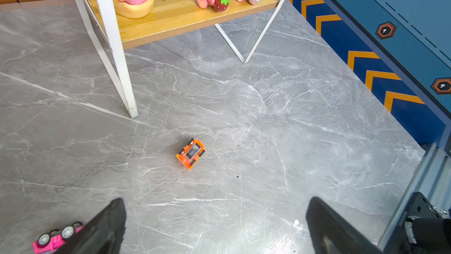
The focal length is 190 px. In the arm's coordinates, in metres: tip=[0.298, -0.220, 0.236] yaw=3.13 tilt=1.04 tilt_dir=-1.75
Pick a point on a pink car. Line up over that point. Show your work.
Pink car: pixel (52, 239)
Spot straight below the gripper: (173, 220)
Offset right in the picture ≈ -0.136 m
Offset up in the picture ≈ -0.018 m
Picture right, in the arm's axes = (cos(yaw), sin(yaw)) = (cos(3.13), sin(3.13)) = (-1.000, 0.012)
Picture up, in the arm's axes = (-sin(yaw), cos(yaw)) = (-0.012, -1.000)
Move = offset right * picture right + offset up * picture up = -0.136 * (-1.000, 0.012) + (-0.018) * (-0.012, -1.000) = (0.136, 0.016) m
New position = tip + move = (0.298, -0.220) + (0.136, 0.016) = (0.434, -0.204) m
Distance to move = sqrt(0.136^2 + 0.016^2) = 0.137 m
Lined up before moving (within 0.02 m)? 0.137 >= 0.02, so no
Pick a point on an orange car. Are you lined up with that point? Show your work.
Orange car: pixel (192, 151)
Spot straight below the gripper: (173, 220)
Offset right in the picture ≈ 0.016 m
Offset up in the picture ≈ 0.089 m
Picture right, in the arm's axes = (cos(yaw), sin(yaw)) = (cos(3.13), sin(3.13)) = (-1.000, 0.012)
Picture up, in the arm's axes = (-sin(yaw), cos(yaw)) = (-0.012, -1.000)
Move = offset right * picture right + offset up * picture up = 0.016 * (-1.000, 0.012) + 0.089 * (-0.012, -1.000) = (-0.017, -0.089) m
New position = tip + move = (0.298, -0.220) + (-0.017, -0.089) = (0.281, -0.309) m
Distance to move = sqrt((-0.017)^2 + (-0.089)^2) = 0.091 m
Lined up (within 0.02 m)? 0.091 >= 0.02, so no
